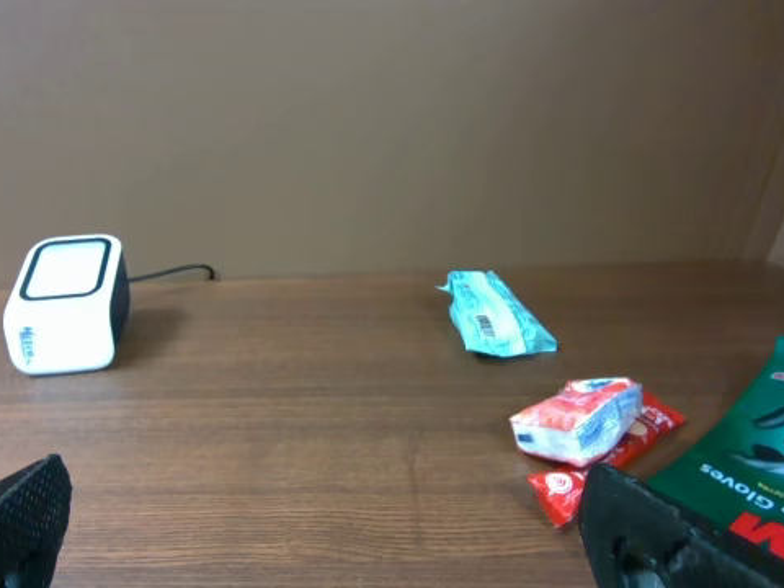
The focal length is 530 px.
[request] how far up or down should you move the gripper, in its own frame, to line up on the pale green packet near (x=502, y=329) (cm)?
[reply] down 15.2 centimeters
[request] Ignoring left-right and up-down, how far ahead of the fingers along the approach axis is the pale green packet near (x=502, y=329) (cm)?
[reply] 34.0 centimeters
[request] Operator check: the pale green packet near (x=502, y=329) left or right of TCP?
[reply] right
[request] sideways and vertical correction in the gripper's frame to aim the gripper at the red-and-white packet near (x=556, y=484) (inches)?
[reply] right 5.4 inches, down 6.5 inches
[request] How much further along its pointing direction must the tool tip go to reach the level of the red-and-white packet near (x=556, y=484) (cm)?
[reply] 16.9 centimeters
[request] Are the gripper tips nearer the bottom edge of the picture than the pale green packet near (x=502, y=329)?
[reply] yes
